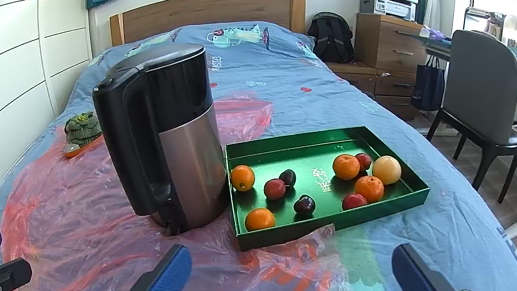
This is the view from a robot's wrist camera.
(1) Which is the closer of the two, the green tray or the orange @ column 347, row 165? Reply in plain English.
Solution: Of the green tray and the orange @ column 347, row 165, the camera is closer to the orange.
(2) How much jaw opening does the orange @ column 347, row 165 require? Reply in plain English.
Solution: In reality, the orange @ column 347, row 165 is 4 centimetres wide.
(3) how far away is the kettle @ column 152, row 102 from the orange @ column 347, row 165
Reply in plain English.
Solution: The distance from the orange @ column 347, row 165 to the kettle @ column 152, row 102 is 29 centimetres.
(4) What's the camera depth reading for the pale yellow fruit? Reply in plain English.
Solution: The pale yellow fruit sits 37 centimetres from the camera.
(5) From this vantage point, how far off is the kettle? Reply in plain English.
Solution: From where the picture was taken, the kettle is about 21 centimetres away.
